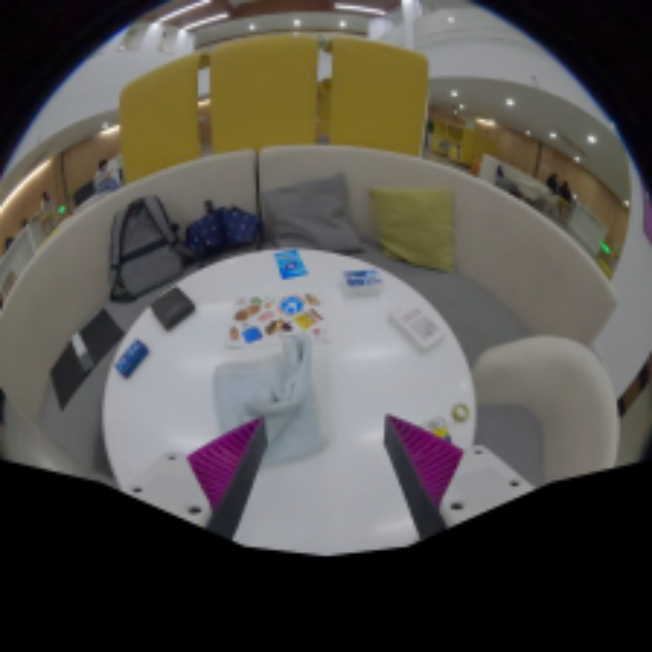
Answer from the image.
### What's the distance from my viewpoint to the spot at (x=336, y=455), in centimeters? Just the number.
37.1

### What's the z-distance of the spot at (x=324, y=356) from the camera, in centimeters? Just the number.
49.8

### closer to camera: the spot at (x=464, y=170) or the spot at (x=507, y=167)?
spot at (x=507, y=167)

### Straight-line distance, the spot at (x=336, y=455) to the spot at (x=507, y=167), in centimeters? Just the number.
778.5

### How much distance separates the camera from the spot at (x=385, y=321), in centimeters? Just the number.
56.8

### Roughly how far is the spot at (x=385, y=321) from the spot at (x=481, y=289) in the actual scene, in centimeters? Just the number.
84.2

